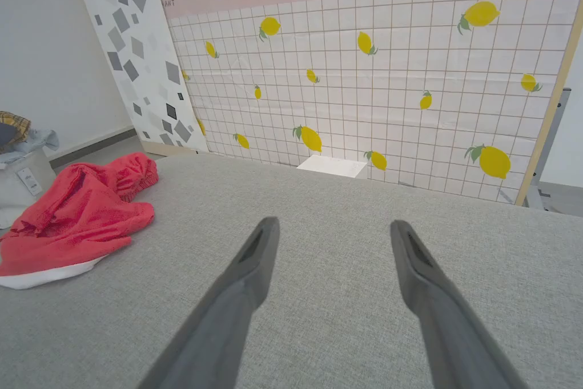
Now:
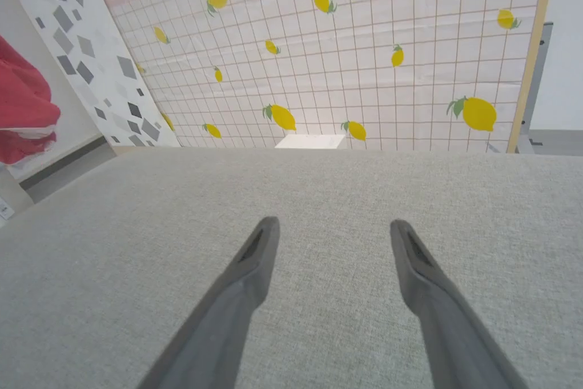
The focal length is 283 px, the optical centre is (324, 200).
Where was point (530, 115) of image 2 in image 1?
[542, 168]
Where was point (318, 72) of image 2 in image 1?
[351, 104]
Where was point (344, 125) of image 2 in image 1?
[367, 154]
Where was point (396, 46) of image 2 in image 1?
[426, 92]
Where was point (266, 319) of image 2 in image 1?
[323, 315]
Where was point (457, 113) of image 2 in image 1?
[474, 158]
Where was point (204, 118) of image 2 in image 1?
[236, 128]
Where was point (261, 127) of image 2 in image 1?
[289, 144]
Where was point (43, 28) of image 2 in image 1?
[100, 25]
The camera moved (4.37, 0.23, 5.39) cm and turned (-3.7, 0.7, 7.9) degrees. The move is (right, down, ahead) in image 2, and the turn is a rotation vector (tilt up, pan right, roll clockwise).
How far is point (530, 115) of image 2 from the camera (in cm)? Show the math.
Same point in image 1: (542, 168)
Lens distortion: small
Corrected for the turn = (542, 168) rotated by (3.7, -0.7, -7.9) degrees = (532, 120)
Shift in y = 120 - 115 = 5 px, too small to triangulate
Depth by eye ≈ 81.7 cm
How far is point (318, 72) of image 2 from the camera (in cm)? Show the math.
Same point in image 1: (351, 104)
Lens distortion: small
Corrected for the turn = (351, 104) rotated by (3.7, -0.7, -7.9) degrees = (333, 81)
Shift in x = 333 - 318 = 15 px
Pixels from centre = 333 - 324 = 9 px
Depth = (focal length × move right - pixels from centre × move ahead) / shift = (283 × 4.37 - 9 × 5.39) / 15 = (1236.71 - 48.51) / 15 = 1188.2 / 15 = 79.2 cm
